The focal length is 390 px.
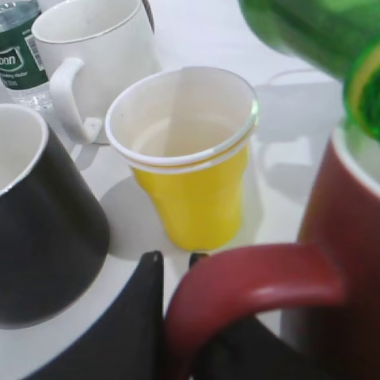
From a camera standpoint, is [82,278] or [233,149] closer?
[233,149]

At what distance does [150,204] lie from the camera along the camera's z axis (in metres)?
0.256

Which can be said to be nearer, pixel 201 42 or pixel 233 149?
pixel 233 149

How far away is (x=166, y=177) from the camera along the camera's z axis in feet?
0.552

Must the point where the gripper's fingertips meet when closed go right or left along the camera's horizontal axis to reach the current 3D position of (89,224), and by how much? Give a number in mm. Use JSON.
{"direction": "left", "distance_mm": 50}

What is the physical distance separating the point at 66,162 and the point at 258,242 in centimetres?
11.4

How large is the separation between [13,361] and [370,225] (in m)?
0.192

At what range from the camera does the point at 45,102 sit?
0.351 meters

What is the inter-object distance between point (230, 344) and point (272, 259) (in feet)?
0.057

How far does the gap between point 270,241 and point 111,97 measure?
0.152 m

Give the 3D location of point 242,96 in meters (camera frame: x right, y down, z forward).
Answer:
(0.026, -0.046, 0.192)

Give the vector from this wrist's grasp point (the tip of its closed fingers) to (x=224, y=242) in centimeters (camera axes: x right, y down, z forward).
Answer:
(2.4, -0.1, 10.3)

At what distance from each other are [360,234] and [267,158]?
0.202 metres

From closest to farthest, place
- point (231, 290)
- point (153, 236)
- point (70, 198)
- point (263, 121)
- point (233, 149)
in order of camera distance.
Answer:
point (231, 290), point (233, 149), point (70, 198), point (153, 236), point (263, 121)

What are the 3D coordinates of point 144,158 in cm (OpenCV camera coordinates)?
(-1.9, -1.3, 16.3)

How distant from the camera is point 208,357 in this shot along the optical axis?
71mm

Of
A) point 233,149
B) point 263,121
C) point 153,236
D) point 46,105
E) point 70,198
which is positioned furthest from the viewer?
point 46,105

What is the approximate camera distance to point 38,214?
175 millimetres

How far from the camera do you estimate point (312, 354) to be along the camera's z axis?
0.092 m

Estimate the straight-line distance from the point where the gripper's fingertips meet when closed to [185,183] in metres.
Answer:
0.061

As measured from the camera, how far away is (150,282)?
9.7cm

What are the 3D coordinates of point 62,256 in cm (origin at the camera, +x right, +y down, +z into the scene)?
(-6.4, 3.3, 19.4)

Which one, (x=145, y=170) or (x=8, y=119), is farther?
(x=8, y=119)

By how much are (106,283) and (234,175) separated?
9.8cm

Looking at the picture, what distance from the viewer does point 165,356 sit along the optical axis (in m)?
0.082

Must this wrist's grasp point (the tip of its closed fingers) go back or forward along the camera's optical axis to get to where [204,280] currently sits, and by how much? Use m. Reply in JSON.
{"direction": "back", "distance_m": 0.046}

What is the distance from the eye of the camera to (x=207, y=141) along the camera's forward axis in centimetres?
22.2
